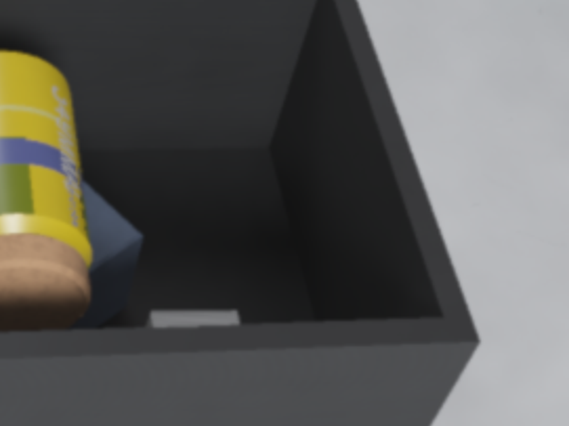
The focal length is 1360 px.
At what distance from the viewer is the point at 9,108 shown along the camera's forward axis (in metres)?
0.517

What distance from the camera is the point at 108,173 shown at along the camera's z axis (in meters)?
0.655

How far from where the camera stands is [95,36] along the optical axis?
0.600 metres

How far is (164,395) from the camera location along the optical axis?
0.481 m

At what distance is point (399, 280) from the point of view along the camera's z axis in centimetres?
53.2

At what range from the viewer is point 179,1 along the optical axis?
59.4cm
